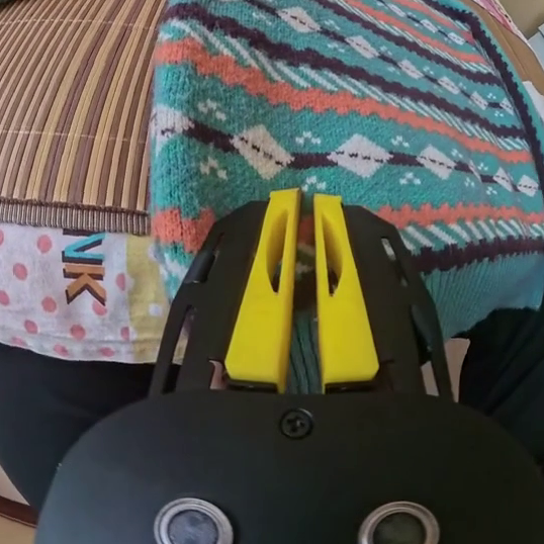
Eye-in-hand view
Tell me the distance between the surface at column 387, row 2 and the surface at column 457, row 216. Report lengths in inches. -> roughly 15.6 in
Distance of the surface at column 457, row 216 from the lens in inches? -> roughly 9.4 in
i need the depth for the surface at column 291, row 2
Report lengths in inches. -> roughly 8.4 in
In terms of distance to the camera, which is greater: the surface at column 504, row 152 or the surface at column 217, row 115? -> the surface at column 504, row 152
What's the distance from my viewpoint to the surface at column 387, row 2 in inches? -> roughly 11.8 in
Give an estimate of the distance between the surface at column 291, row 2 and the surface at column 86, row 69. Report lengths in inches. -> roughly 8.8 in
